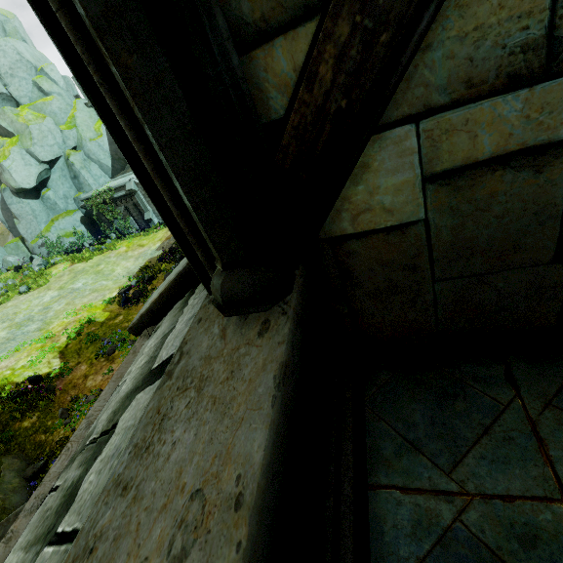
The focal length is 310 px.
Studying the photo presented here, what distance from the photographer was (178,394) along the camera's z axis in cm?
131

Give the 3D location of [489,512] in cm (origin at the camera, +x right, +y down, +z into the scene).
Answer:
(83, 93, 128)

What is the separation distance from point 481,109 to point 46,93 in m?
34.5

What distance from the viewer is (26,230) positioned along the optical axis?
25.3 metres

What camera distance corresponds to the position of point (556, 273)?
1.52 m

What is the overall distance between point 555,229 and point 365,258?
2.64 ft

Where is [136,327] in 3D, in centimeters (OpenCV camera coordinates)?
(-170, 53, 359)

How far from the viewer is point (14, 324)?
52.0ft

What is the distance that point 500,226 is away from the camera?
4.69ft

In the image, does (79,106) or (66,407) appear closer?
(66,407)

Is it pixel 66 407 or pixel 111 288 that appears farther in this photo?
pixel 111 288

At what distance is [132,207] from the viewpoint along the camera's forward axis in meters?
24.4

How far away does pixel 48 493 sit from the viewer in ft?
7.40

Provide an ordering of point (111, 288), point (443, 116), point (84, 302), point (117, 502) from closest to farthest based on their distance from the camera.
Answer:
1. point (117, 502)
2. point (443, 116)
3. point (84, 302)
4. point (111, 288)

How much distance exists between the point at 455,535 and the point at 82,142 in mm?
32077

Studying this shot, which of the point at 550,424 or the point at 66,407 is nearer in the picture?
the point at 550,424

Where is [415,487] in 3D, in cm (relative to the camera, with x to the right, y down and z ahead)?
(60, 92, 142)

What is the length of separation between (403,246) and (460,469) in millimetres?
1044

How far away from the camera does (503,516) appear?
1254mm

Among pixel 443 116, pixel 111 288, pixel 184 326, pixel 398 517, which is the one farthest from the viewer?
pixel 111 288

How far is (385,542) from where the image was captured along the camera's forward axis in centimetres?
130

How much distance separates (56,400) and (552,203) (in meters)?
14.2

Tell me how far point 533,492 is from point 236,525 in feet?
4.10
